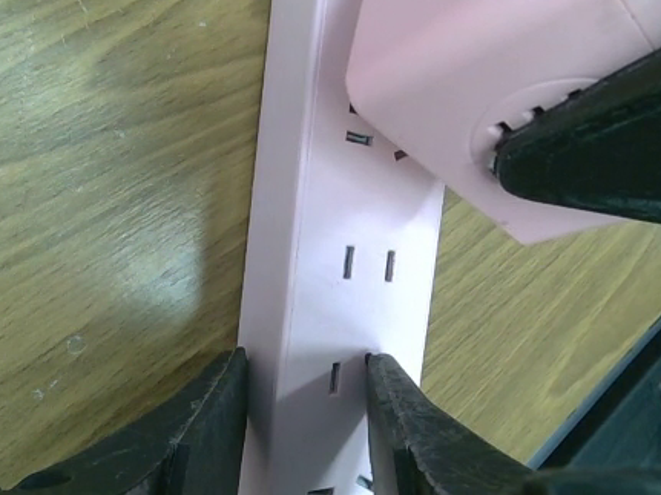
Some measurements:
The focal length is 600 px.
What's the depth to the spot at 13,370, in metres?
about 0.127 m
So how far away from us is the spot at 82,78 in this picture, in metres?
about 0.131 m
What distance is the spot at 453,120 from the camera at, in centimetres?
about 9.8 cm
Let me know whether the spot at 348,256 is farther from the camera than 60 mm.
yes
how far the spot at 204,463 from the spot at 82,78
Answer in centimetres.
about 8.6 cm
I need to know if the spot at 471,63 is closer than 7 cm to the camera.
no
